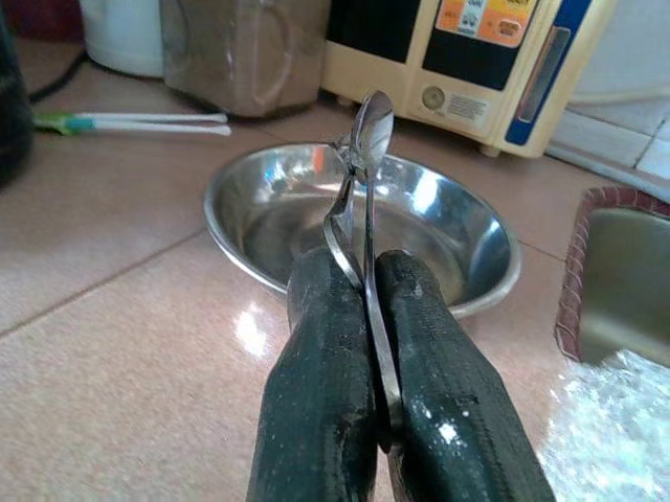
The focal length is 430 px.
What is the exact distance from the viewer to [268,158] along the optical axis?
25.5cm

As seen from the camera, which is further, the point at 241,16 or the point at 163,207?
the point at 241,16

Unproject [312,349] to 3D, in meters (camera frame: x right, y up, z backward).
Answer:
(-0.004, -0.015, -0.062)

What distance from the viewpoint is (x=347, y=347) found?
0.206ft

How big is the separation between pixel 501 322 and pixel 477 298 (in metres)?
0.05

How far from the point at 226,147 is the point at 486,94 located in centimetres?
21.9

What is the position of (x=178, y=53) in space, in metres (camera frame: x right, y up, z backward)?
(-0.134, 0.165, -0.351)

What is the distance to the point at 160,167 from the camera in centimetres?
28.4

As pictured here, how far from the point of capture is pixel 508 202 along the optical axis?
34.0cm

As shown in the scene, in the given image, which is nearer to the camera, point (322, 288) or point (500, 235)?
point (322, 288)

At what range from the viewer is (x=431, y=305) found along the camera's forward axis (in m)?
0.07

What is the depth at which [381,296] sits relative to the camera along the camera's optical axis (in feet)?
0.26

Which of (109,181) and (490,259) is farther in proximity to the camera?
(109,181)

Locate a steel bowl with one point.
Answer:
[362, 224]

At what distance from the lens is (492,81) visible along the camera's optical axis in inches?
13.61

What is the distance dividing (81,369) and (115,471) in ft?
0.14

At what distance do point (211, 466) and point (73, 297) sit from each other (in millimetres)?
103

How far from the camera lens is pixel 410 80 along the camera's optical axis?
375 millimetres
